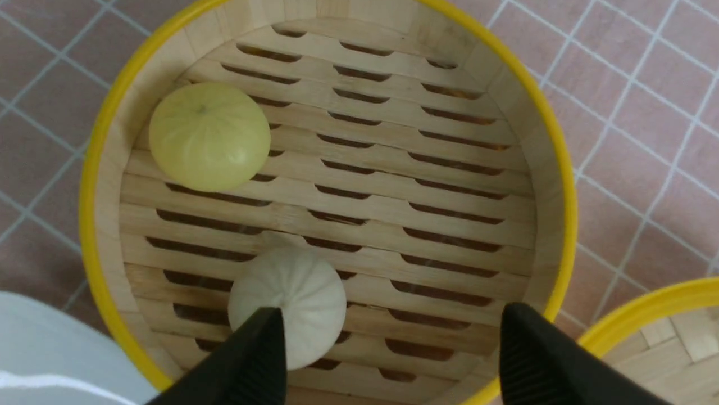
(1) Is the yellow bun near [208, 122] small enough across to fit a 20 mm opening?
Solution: no
